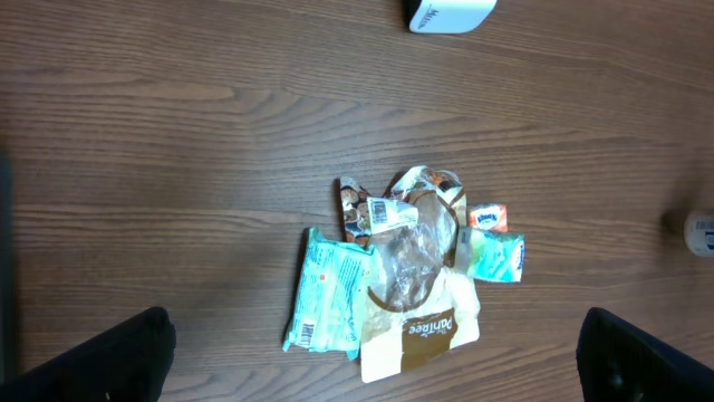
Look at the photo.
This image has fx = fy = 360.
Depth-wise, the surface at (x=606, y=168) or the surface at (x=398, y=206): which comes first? The surface at (x=398, y=206)
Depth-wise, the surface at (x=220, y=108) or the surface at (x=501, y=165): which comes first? The surface at (x=220, y=108)
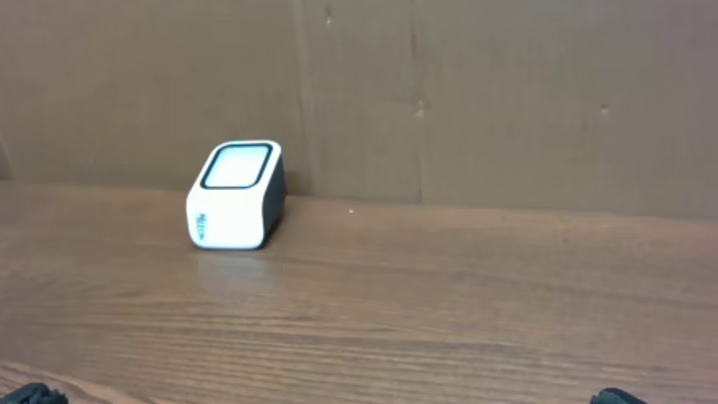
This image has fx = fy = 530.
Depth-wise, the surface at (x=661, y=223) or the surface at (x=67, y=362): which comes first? The surface at (x=67, y=362)
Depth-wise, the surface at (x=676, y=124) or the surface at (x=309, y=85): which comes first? The surface at (x=676, y=124)
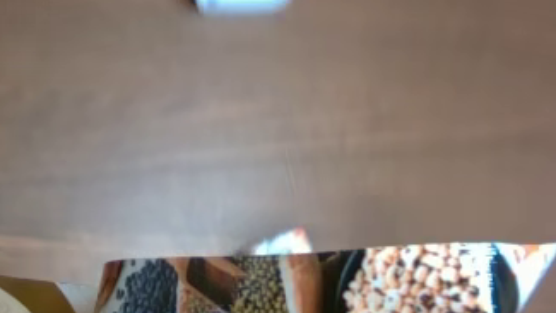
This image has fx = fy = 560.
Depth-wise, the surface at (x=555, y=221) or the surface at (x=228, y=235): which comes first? The surface at (x=228, y=235)
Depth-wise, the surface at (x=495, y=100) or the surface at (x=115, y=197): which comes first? The surface at (x=115, y=197)
